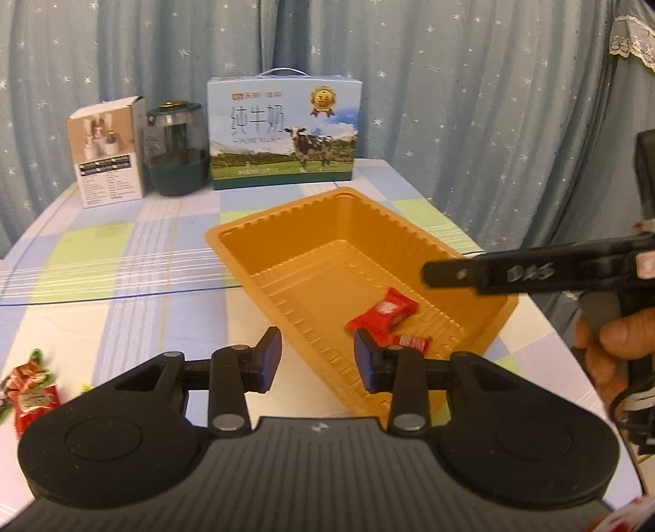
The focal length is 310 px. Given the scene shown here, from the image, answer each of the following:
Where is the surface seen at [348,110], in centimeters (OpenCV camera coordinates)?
(3.9, -28.4, 51.5)

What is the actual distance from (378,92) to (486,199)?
62.6 centimetres

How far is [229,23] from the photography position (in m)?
0.461

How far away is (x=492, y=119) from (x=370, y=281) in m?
0.873

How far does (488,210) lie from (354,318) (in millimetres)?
985

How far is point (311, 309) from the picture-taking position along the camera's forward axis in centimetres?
32.9

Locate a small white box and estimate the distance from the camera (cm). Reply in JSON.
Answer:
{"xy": [108, 150], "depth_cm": 41.7}

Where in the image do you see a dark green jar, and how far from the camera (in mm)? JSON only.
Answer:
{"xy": [175, 148], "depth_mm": 461}

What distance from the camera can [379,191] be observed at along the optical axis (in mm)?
583

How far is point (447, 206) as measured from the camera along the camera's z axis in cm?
108.2

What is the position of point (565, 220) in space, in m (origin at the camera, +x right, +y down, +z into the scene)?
(1.076, -0.198, 1.078)

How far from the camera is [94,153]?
0.409 m

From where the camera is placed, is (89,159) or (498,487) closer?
(498,487)

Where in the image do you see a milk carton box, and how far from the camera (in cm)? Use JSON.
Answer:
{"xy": [283, 132], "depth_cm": 50.9}

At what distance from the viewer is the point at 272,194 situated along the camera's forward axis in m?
0.536

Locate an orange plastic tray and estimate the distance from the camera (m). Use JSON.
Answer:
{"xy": [327, 241], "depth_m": 0.418}

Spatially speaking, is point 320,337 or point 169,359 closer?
point 169,359

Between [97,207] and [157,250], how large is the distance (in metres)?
0.236

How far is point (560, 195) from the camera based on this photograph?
99.2cm

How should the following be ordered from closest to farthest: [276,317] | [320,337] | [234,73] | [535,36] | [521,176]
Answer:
[276,317], [320,337], [234,73], [535,36], [521,176]

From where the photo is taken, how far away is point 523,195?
3.167 feet
